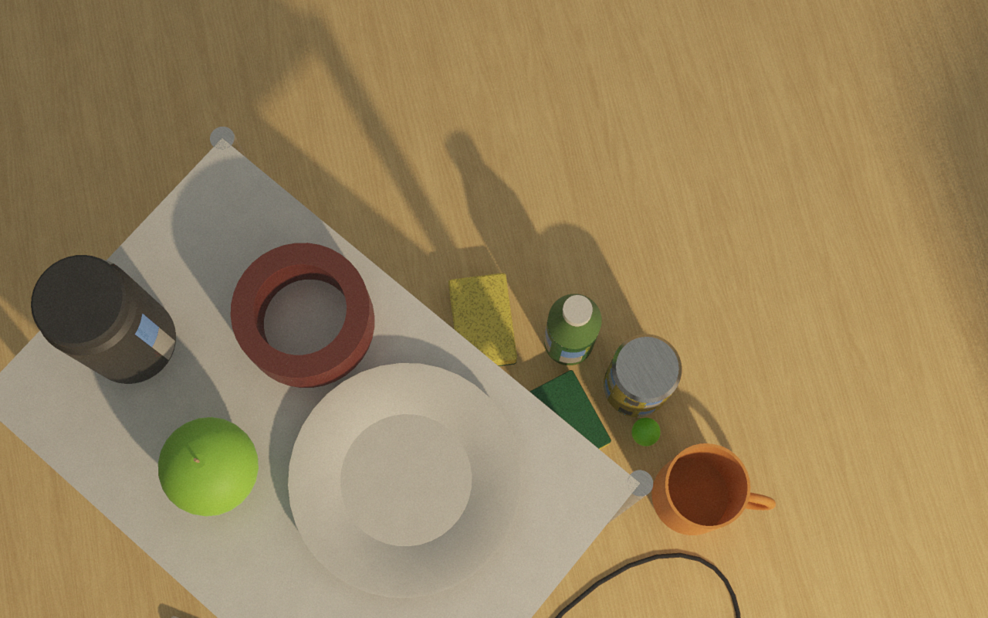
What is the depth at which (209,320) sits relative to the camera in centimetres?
106.5

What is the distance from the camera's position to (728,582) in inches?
53.66

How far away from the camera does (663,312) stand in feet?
4.721

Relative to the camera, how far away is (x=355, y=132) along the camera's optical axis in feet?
4.889

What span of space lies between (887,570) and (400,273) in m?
0.637

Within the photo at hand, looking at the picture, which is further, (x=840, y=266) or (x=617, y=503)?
(x=840, y=266)

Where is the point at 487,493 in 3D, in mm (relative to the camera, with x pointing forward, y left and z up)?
(1021, 5, -151)

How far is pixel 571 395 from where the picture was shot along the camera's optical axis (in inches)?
54.80

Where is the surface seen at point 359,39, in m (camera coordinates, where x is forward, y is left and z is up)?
(1.518, 0.164, 0.328)

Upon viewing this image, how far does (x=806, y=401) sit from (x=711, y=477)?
0.142 meters

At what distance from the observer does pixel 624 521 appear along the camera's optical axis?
4.539ft

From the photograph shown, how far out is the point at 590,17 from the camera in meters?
1.525

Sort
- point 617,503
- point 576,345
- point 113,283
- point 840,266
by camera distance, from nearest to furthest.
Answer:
1. point 113,283
2. point 617,503
3. point 576,345
4. point 840,266

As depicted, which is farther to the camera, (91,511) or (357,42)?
(357,42)

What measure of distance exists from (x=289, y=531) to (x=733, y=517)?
483 mm

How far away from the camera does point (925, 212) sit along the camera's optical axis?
1.467m

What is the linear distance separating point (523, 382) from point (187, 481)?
1.746 feet
